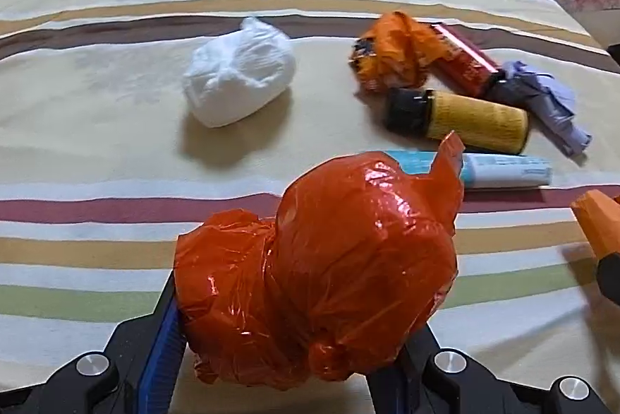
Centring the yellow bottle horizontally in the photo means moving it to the left.
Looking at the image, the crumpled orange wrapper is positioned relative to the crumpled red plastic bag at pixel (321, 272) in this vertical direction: up.
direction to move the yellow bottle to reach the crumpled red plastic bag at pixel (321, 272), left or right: left
